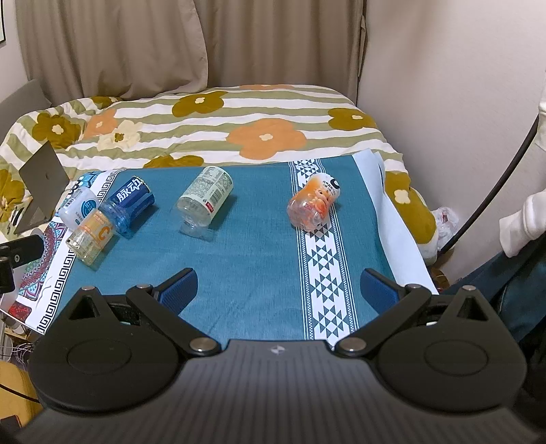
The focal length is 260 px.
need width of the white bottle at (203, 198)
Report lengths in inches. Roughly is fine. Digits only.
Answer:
2
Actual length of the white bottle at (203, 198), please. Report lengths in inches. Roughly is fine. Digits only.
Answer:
5
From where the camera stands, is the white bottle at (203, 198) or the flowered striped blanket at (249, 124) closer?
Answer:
white bottle
